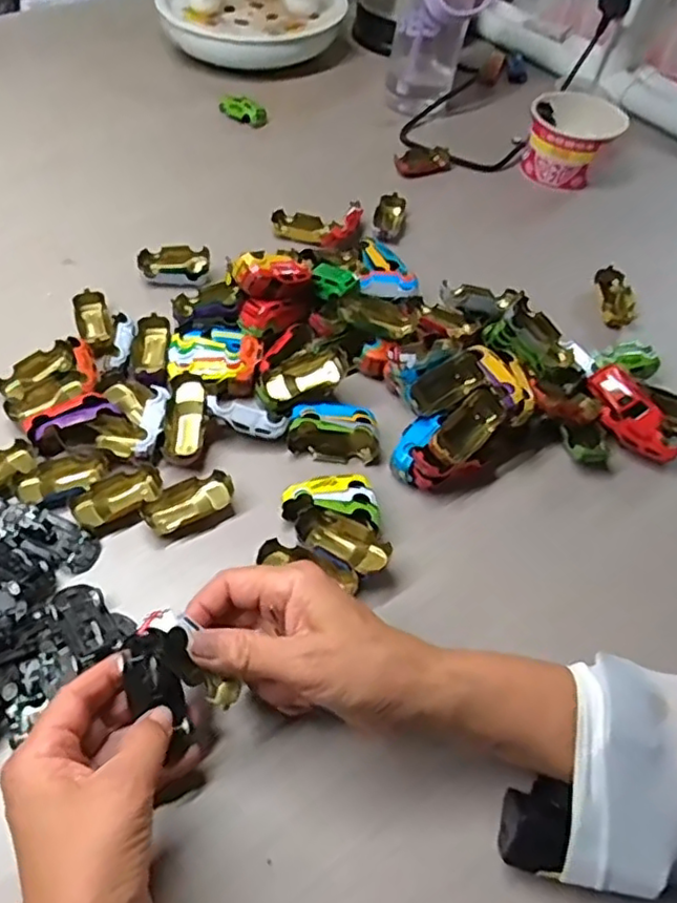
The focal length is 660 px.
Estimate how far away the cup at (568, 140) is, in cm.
72.0
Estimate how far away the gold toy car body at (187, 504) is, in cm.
45.3
